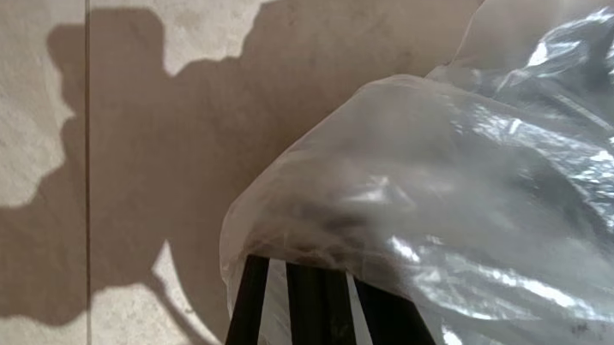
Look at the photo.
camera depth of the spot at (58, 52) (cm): 40
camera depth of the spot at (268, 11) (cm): 42
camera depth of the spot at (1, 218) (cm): 40
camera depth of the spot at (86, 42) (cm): 40
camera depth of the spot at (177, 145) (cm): 42
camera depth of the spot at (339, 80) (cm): 44
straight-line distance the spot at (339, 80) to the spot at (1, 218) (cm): 28
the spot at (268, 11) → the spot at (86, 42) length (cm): 14
